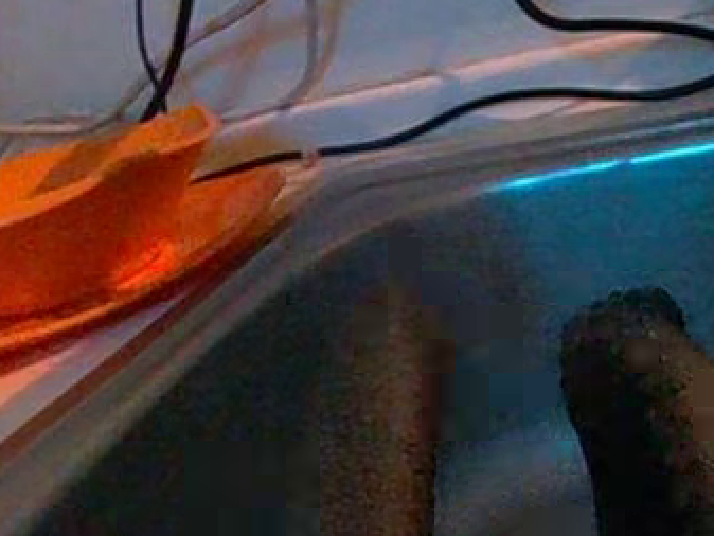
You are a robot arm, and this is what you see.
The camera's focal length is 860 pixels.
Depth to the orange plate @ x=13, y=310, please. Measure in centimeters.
38.5 centimeters
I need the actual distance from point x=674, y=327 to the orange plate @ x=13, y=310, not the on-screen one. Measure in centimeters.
34.9 centimeters
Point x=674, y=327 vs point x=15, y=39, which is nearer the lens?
point x=674, y=327
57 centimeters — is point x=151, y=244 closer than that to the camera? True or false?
true
